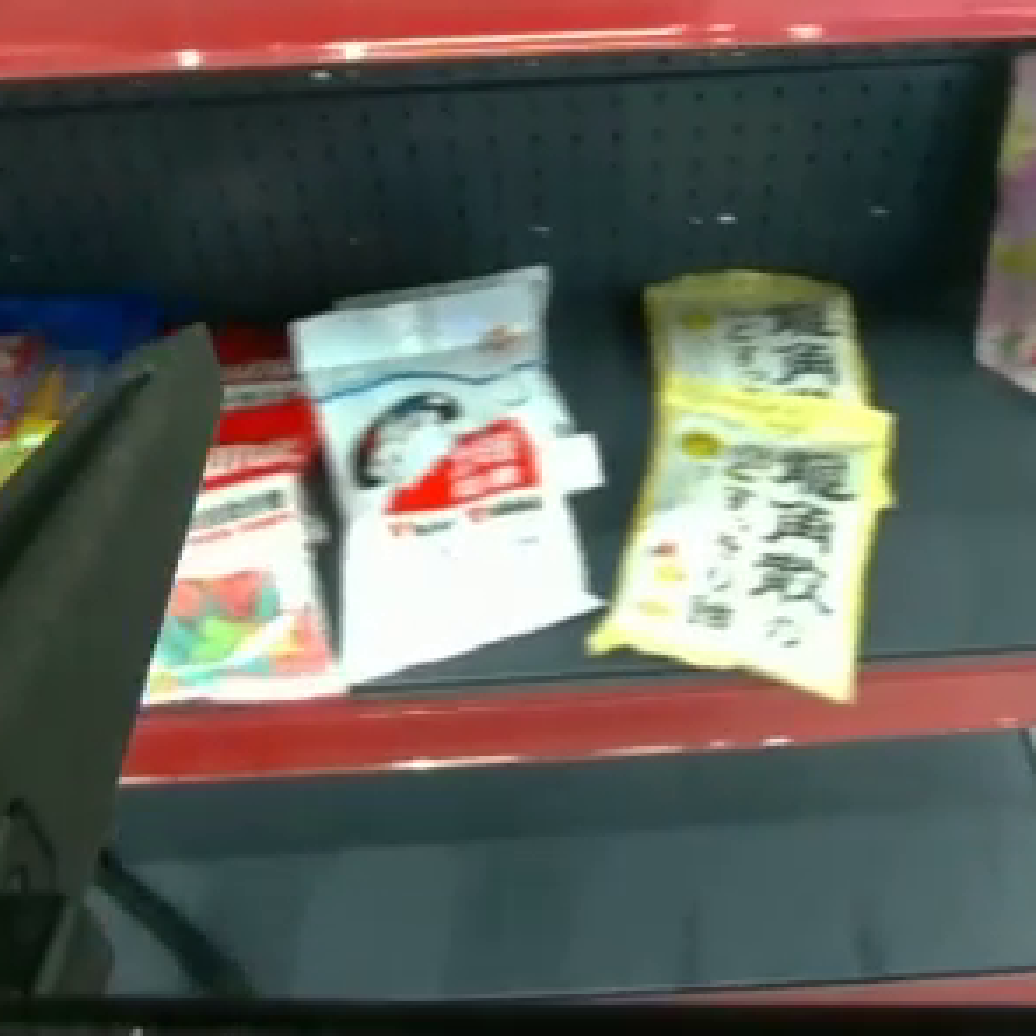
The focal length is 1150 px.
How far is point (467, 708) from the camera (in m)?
0.60
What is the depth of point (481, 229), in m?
0.75
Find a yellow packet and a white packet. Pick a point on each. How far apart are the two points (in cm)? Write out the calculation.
Yellow packet: at (768, 463), depth ≈ 66.7 cm
White packet: at (467, 558), depth ≈ 62.2 cm
Gap across the image ≈ 17.7 cm
Depth gap = 66.7 - 62.2 = 4.5 cm
Straight-line distance = √(gap across the image² + depth gap²) = √(17.7² + 4.5²) = 18.3 cm
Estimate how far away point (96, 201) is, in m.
0.72
